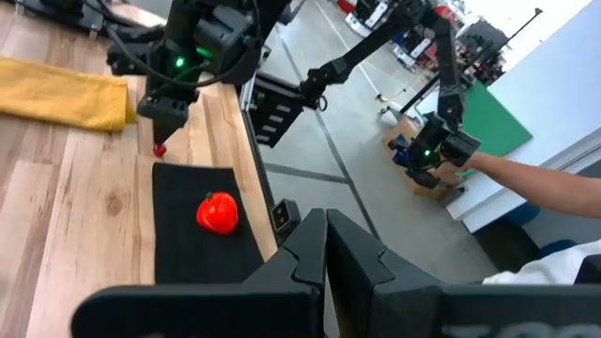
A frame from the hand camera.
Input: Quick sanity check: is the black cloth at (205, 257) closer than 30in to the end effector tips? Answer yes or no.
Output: yes
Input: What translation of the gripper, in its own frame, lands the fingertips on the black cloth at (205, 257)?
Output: left by 5.9in, down by 8.2in and forward by 10.6in
